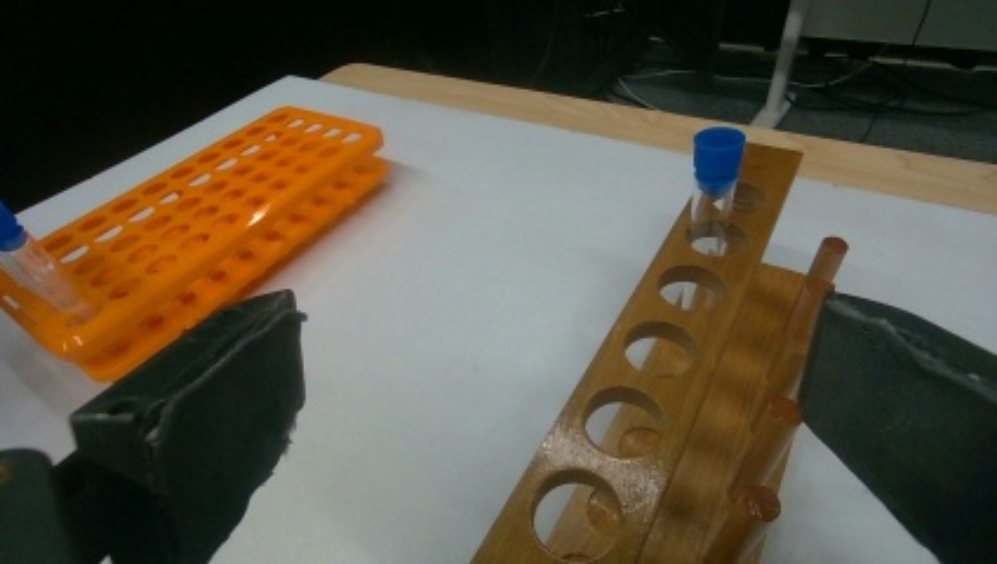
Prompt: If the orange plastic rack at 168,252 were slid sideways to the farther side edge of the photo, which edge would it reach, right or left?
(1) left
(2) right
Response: (2) right

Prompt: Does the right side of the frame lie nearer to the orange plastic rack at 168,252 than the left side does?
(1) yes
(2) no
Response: (2) no

